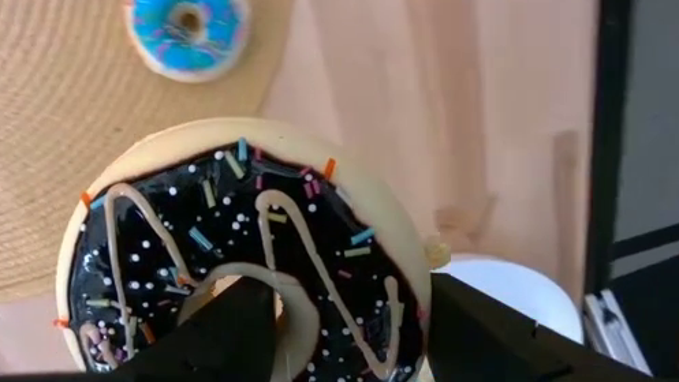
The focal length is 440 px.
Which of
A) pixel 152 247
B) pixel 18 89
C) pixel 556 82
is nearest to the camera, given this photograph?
pixel 152 247

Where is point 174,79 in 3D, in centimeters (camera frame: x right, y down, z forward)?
(-7.7, -5.2, 20.2)

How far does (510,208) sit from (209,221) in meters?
0.231

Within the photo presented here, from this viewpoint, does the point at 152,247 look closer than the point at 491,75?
Yes

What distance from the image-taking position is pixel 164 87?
0.203 metres

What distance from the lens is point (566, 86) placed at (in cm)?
24.8

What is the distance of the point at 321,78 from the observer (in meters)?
0.219

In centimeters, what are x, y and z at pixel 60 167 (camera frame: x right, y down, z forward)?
(-13.6, -1.2, 20.7)

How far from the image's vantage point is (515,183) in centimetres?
26.7

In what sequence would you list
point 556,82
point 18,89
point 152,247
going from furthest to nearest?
point 556,82 → point 18,89 → point 152,247

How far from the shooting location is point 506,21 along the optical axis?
0.226m

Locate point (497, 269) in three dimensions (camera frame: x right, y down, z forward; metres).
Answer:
(0.095, 0.047, 0.269)

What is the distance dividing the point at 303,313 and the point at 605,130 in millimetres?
248

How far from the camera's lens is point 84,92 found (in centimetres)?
19.6

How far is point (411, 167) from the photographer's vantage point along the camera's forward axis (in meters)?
0.249

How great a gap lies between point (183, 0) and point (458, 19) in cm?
12.8

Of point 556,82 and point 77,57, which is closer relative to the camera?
point 77,57

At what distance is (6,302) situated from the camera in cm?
23.1

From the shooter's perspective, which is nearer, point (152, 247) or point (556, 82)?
point (152, 247)

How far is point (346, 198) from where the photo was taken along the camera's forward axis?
80 millimetres

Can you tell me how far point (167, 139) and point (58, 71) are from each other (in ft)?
0.495

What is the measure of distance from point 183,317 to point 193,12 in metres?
0.140

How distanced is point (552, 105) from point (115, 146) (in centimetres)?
23.0
